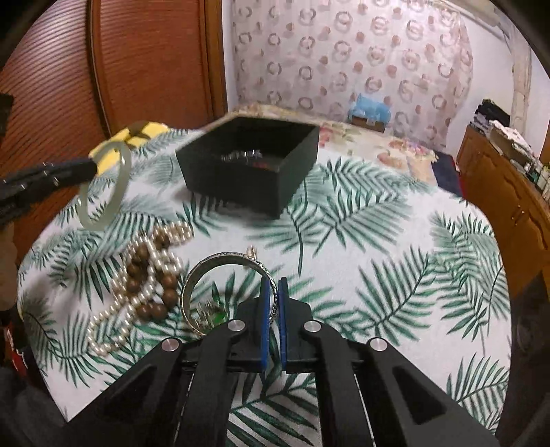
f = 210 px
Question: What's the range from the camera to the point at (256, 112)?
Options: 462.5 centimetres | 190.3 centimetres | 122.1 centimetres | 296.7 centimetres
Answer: 122.1 centimetres

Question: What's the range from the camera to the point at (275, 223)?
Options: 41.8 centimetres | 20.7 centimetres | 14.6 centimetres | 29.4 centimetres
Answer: 20.7 centimetres

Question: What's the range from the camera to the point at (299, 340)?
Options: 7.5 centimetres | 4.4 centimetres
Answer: 7.5 centimetres

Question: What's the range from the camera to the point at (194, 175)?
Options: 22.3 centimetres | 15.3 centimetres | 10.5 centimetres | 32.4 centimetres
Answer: 22.3 centimetres

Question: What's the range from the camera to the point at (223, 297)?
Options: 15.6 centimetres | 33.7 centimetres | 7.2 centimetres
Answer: 15.6 centimetres

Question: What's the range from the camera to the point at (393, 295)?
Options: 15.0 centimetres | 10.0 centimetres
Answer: 15.0 centimetres

